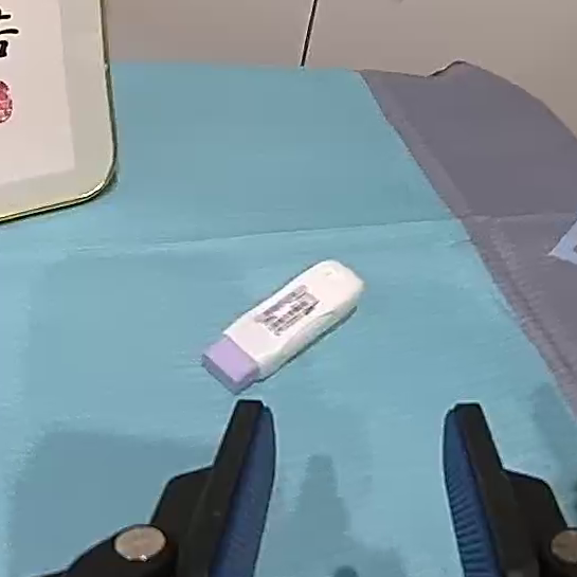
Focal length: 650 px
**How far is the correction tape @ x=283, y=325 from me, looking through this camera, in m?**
~0.261 meters

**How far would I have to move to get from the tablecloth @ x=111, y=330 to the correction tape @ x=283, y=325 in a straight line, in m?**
~0.073 meters

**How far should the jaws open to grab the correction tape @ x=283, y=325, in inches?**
~1.1 inches

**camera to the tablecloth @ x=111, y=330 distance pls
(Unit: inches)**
~10.1 inches

